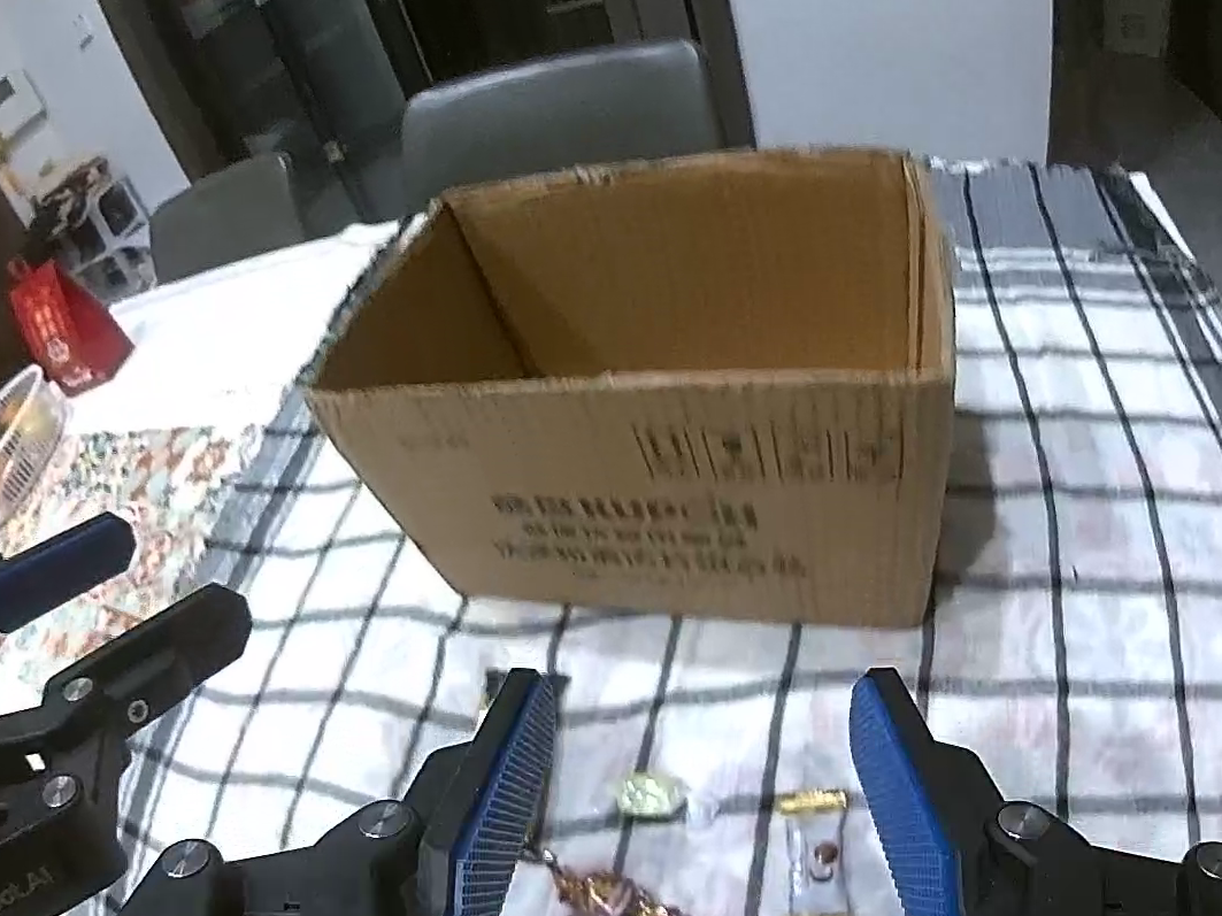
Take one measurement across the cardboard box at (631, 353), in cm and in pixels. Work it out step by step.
True size ≈ 20.5 cm
Edge pixels: (618, 609), (641, 161)
Apparent size = √((641 − 618)² + (609 − 161)²) = 449 px
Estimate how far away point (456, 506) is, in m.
0.276
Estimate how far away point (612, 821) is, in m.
0.274
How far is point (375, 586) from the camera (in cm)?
37.5
